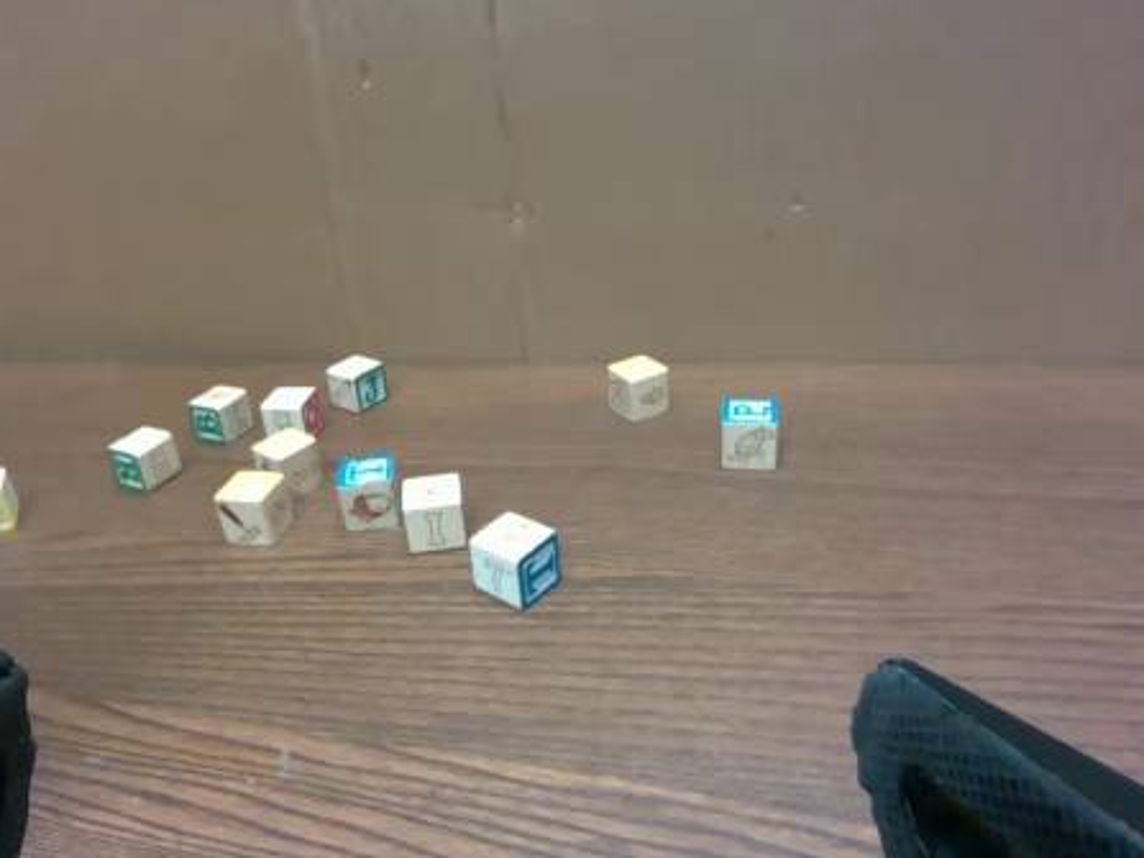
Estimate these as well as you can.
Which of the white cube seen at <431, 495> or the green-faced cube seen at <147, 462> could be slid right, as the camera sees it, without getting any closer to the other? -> the white cube
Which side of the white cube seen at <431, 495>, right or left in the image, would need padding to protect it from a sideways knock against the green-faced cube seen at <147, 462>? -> left
